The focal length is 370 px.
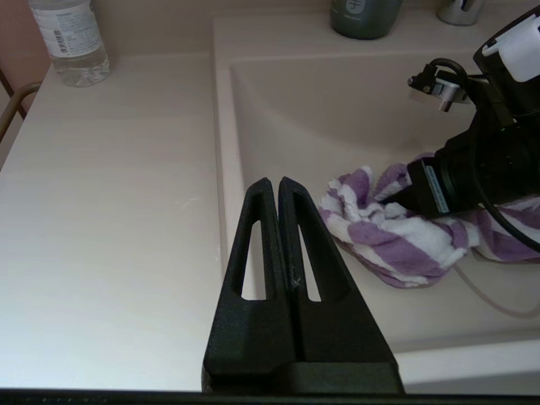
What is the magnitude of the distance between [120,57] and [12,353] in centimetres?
43.7

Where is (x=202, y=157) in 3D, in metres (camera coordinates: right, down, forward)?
(-0.075, -0.049, 0.401)

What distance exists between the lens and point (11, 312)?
0.283 m

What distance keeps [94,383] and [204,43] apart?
47.2 cm

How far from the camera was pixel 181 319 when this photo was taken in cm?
28.6

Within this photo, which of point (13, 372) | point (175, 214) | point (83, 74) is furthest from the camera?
point (83, 74)

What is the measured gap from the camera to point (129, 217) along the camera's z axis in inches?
13.74

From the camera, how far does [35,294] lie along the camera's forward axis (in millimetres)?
295

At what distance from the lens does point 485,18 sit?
485mm

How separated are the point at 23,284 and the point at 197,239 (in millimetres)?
155

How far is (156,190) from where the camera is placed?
1.218 feet

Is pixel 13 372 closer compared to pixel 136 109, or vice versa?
pixel 13 372

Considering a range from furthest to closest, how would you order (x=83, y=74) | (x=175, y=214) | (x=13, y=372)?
(x=83, y=74)
(x=175, y=214)
(x=13, y=372)

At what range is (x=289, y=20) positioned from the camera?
475 millimetres

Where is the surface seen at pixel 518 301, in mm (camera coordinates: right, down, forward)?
(217, 87, 333)

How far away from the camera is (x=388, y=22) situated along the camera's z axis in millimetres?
455

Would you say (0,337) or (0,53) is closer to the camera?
(0,337)

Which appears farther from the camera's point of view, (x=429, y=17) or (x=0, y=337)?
(x=429, y=17)

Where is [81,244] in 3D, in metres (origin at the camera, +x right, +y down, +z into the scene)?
(-0.177, 0.039, 0.328)

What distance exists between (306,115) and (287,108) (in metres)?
0.026

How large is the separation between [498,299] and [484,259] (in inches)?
1.60

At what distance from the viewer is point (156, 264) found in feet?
1.040

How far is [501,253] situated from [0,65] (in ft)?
2.495
